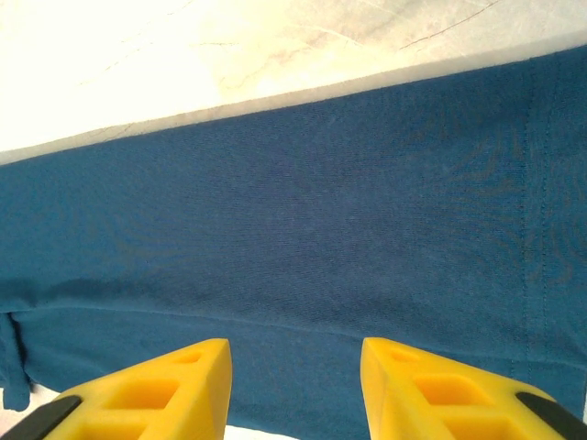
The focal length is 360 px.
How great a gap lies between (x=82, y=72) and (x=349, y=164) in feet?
0.509

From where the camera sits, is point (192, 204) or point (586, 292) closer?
point (586, 292)

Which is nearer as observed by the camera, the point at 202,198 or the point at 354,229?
the point at 354,229

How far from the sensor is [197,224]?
0.203 meters

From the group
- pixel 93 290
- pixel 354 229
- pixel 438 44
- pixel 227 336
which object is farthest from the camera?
pixel 93 290

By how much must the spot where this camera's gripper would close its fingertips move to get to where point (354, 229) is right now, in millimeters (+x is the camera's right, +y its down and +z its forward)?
(29, -31, 76)

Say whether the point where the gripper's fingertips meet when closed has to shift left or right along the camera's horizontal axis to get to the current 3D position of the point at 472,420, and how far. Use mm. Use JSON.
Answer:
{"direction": "right", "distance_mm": 28}

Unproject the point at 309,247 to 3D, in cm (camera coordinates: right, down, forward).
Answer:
(1.0, 1.3, 18.1)

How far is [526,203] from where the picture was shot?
13.8 centimetres

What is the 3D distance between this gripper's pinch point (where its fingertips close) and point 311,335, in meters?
0.113

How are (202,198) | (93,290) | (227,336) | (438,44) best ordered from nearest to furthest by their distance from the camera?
(438,44), (202,198), (227,336), (93,290)

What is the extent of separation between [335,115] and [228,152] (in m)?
0.057

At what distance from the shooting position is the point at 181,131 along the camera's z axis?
0.185m

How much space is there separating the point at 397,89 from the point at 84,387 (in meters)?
0.137

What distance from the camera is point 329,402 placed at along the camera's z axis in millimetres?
209

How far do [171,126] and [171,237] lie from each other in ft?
0.216

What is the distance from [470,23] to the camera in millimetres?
125

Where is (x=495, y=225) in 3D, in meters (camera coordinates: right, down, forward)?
(0.084, 0.002, 0.145)

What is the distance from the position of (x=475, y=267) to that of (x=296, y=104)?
10.5 centimetres

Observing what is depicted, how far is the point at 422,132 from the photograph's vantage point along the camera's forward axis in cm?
14.3

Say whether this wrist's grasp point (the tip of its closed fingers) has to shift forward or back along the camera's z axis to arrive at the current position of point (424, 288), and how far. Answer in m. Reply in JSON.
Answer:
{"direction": "forward", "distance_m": 0.073}

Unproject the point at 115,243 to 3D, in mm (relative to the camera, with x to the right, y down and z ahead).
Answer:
(-114, 14, 234)

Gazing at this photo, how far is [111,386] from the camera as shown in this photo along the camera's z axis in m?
0.067

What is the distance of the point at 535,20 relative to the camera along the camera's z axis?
0.119m

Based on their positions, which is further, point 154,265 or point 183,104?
point 154,265

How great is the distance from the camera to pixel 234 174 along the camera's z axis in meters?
0.182

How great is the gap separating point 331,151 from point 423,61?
0.164 feet
